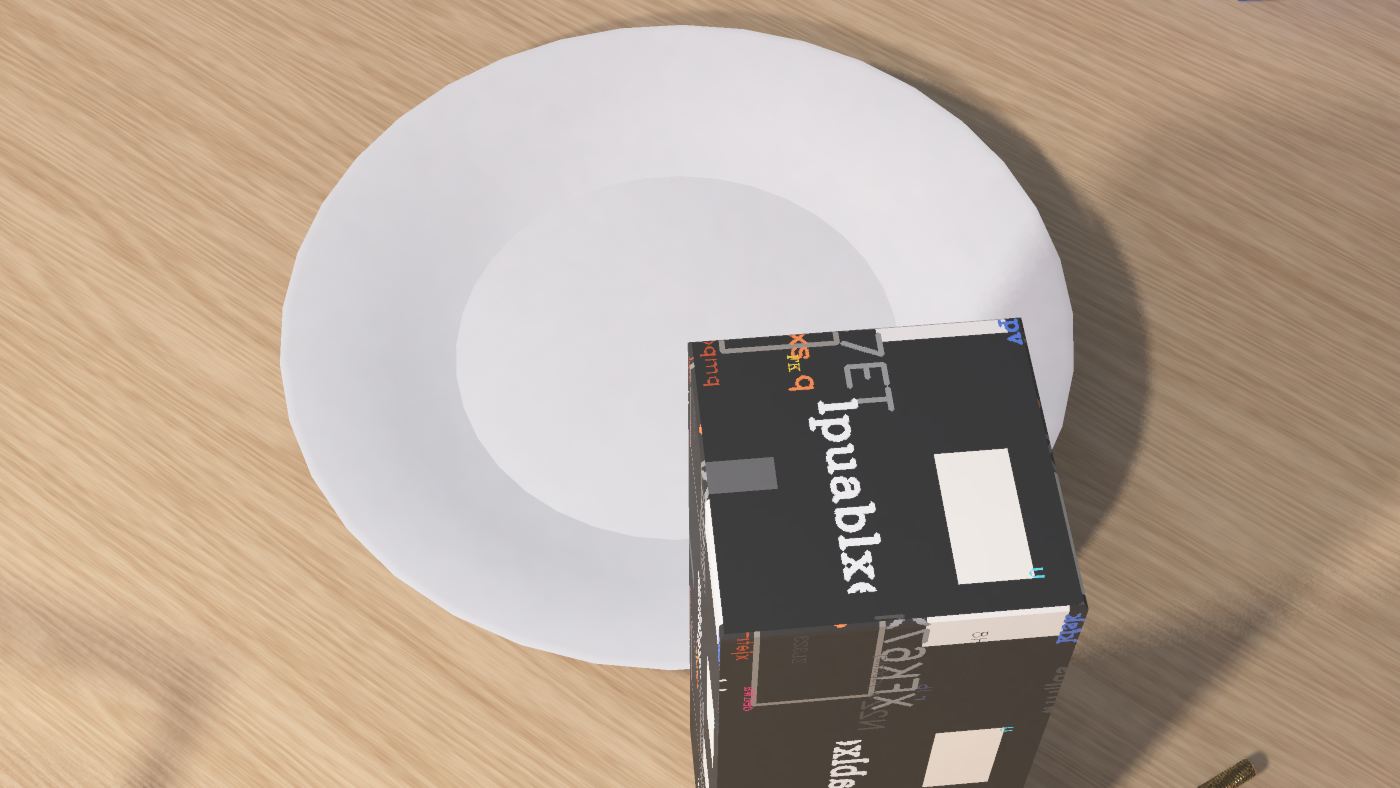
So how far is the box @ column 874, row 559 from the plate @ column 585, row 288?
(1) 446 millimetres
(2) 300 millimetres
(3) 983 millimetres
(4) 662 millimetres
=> (2)
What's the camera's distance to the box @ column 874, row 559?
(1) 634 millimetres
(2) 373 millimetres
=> (2)
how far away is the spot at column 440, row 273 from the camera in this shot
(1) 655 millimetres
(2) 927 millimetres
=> (1)
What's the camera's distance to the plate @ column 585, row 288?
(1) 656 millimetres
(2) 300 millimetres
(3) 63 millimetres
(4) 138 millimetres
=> (1)
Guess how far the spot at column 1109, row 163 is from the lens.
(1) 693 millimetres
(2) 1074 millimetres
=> (1)
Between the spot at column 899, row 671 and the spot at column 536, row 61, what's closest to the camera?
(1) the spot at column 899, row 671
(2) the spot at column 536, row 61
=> (1)
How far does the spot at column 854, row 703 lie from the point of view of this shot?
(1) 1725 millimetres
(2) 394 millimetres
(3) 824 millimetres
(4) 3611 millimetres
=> (2)
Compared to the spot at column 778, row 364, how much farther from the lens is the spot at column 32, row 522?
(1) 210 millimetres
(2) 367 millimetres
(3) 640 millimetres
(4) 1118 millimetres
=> (1)
